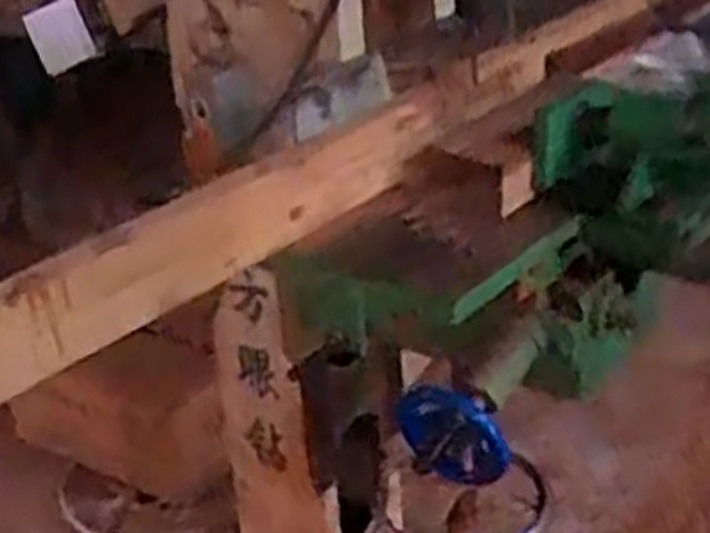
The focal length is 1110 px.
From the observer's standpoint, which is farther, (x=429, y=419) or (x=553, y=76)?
(x=553, y=76)

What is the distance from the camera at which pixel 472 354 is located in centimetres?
105.9

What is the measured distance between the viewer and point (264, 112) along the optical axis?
4.033 feet

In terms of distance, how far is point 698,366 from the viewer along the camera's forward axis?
1961mm

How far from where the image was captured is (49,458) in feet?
6.37

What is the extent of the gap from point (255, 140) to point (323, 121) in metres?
0.08

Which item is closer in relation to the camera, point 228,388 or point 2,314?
point 2,314

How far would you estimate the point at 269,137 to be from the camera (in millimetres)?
1263

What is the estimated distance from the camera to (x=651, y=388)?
1.96 meters

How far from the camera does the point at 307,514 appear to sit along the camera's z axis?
154.5cm

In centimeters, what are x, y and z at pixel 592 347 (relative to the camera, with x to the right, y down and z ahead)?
(23.6, 8.1, 111.6)

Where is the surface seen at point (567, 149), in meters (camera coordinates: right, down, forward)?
(0.197, -0.107, 1.052)

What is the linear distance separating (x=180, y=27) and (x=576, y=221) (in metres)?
0.51

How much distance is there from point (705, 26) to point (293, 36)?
0.58 m

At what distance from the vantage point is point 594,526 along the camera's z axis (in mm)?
1877

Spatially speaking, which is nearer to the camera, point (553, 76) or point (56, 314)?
point (56, 314)

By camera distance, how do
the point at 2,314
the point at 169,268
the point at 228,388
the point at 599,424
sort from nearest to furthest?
the point at 2,314 < the point at 169,268 < the point at 228,388 < the point at 599,424

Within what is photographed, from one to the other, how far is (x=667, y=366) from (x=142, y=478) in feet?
3.21

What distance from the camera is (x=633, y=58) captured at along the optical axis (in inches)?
53.25

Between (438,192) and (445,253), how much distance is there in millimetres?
59

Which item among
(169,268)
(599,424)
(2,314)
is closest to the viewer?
(2,314)

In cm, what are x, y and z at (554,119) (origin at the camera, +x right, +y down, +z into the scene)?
(18.3, -13.4, 104.2)

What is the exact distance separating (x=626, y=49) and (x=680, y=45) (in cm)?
8.7
